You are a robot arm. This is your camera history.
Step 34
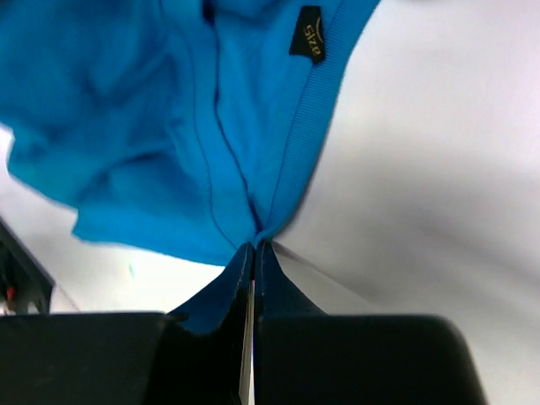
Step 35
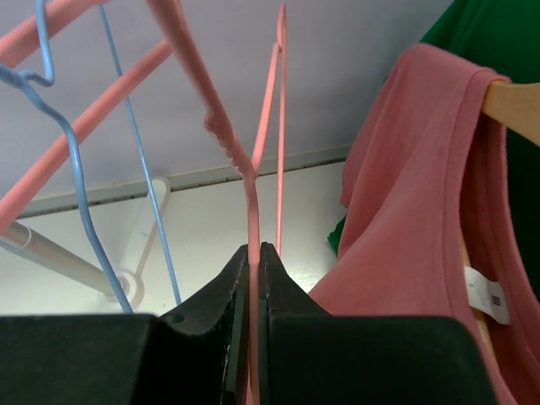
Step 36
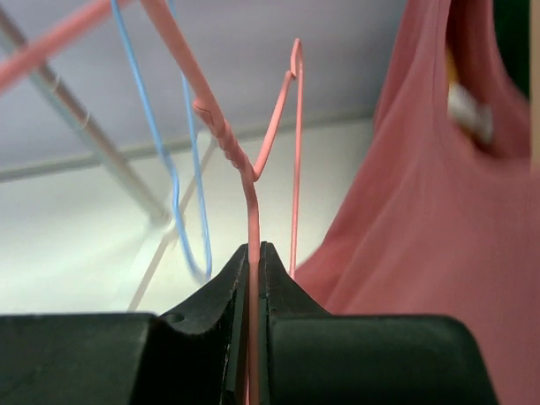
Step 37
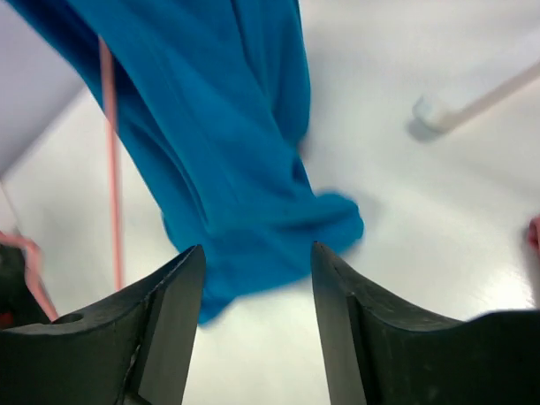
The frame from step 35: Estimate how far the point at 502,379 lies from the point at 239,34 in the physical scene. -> roughly 38.4 centimetres
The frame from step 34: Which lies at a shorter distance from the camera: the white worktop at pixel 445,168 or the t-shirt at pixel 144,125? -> the white worktop
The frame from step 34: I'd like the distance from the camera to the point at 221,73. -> roughly 16.0 centimetres
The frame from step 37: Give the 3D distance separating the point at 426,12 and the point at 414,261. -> roughly 26.7 centimetres
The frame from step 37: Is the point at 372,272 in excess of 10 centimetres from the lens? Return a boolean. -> true
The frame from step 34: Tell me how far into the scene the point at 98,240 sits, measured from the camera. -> roughly 22.0 centimetres
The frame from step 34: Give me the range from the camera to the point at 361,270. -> roughly 13.0 centimetres
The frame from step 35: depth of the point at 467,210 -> roughly 22.8 centimetres
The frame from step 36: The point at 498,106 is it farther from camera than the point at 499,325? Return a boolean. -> true
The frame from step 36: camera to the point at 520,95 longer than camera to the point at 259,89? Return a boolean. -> false
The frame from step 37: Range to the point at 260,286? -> roughly 28.7 centimetres
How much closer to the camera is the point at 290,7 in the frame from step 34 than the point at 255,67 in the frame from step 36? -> 42.2 centimetres
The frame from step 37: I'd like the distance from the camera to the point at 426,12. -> roughly 36.0 centimetres
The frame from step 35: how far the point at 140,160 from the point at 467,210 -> roughly 46.8 centimetres
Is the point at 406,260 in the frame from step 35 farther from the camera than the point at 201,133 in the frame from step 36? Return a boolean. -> false
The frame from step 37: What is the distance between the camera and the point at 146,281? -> roughly 10.1 centimetres
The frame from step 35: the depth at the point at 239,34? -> roughly 39.1 centimetres
